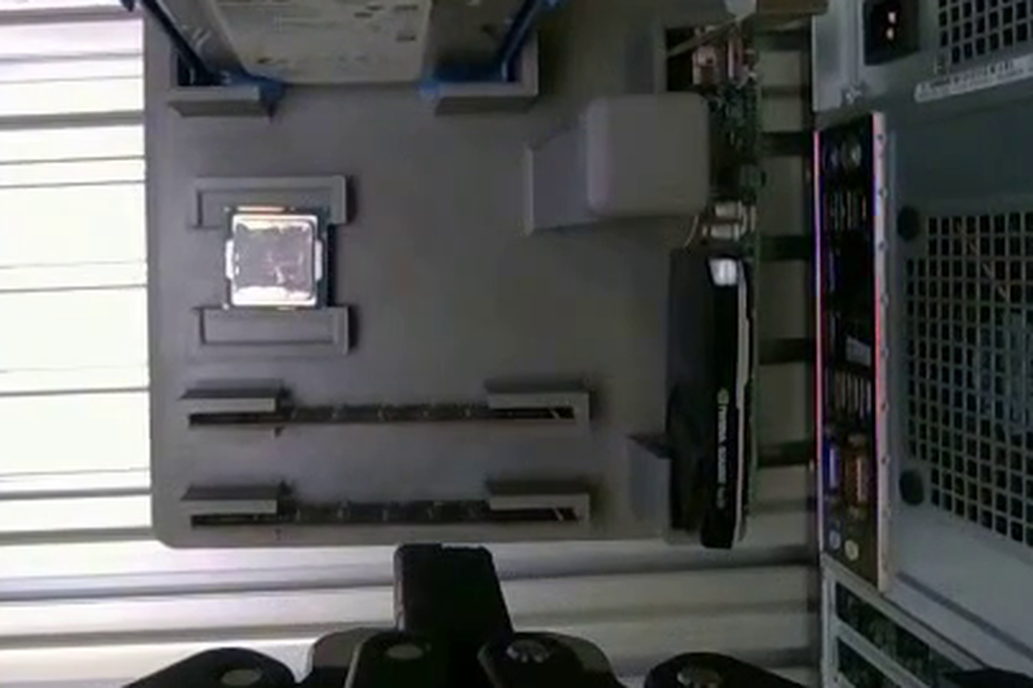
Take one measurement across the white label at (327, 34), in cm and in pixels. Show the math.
Physical span ≈ 5.9 cm
Endpoints: (224, 33), (427, 36)
Span in the image = sqrt((427 - 224)^2 + (36 - 33)^2) = 203 px
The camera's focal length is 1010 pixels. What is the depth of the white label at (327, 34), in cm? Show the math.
Distance = focal length * physical span / span in the image = 1010 * 5.9 / 203 = 29.4 cm
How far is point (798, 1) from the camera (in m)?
0.252
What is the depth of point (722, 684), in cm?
10.7
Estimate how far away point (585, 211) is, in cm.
24.6
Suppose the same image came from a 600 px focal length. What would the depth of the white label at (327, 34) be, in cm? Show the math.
Distance = focal length * physical span / span in the image = 600 * 5.9 / 203 = 17.4 cm
